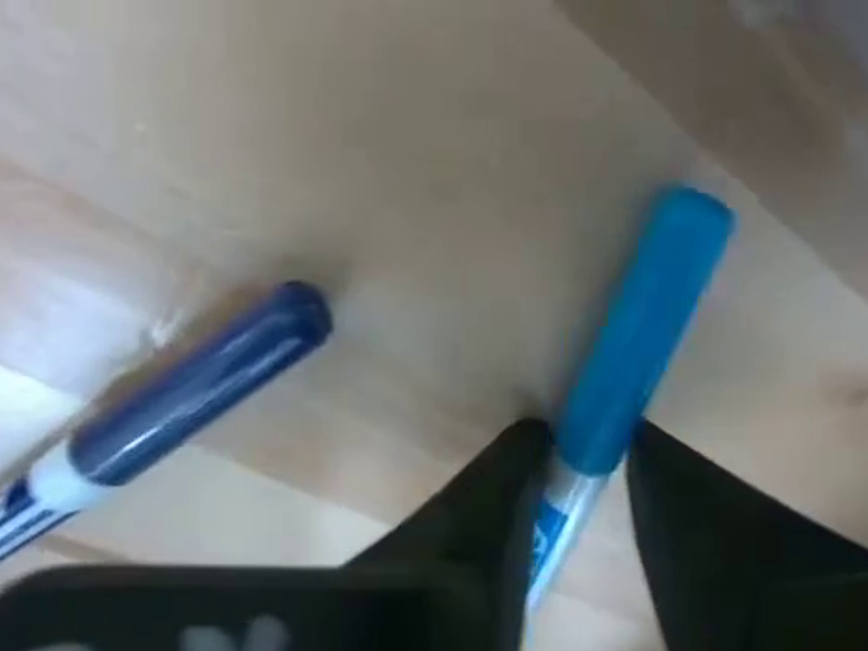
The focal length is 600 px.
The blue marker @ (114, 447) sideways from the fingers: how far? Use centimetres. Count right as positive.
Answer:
-7
